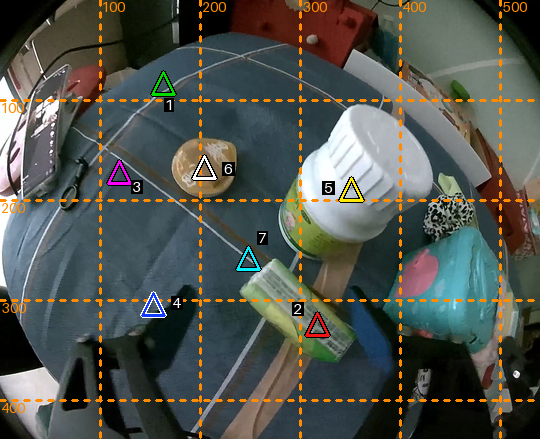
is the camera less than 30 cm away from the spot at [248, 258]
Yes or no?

yes

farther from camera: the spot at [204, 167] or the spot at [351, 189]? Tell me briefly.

The spot at [204, 167] sits farther back.

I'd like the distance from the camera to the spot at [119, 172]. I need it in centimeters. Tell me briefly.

13.5 cm.

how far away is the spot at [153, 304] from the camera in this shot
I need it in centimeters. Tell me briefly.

Around 11.8 cm.

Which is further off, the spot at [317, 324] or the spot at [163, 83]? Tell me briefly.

The spot at [163, 83], by depth.

